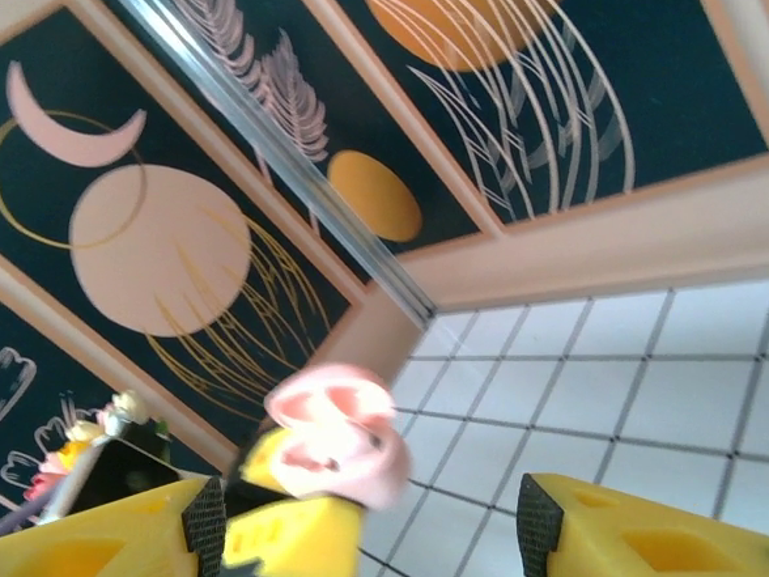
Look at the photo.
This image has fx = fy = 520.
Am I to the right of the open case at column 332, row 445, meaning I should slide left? Yes.
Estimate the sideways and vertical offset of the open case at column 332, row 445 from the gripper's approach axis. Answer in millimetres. left 11, down 42
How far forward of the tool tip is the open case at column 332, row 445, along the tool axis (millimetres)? 64
